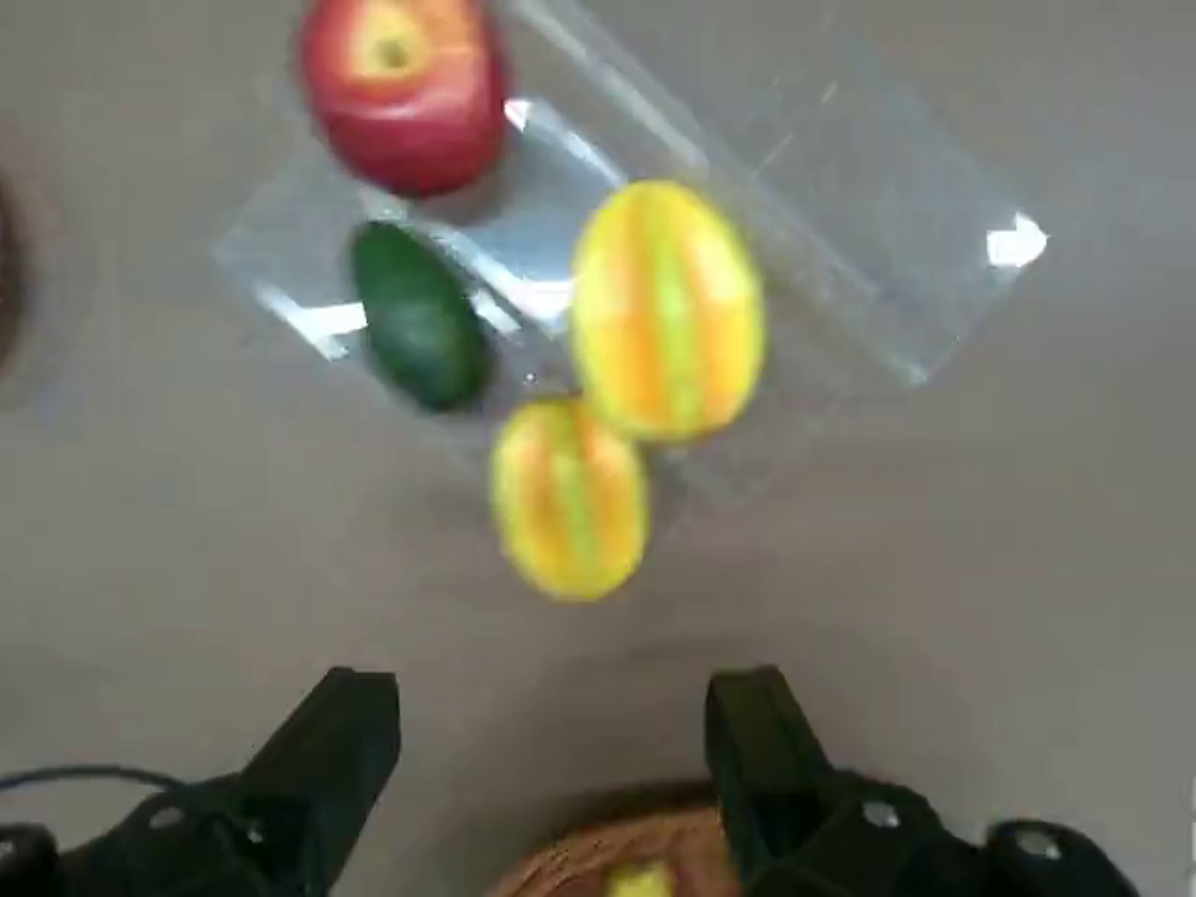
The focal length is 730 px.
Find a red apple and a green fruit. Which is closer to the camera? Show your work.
Red apple: at (402, 90), depth ~ 24.5 cm
Green fruit: at (421, 339), depth ~ 33.0 cm
Compare the depths: 24.5 < 33.0
Closer: red apple
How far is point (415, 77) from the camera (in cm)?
24.5
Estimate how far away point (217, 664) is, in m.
0.428
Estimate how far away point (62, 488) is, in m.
0.410
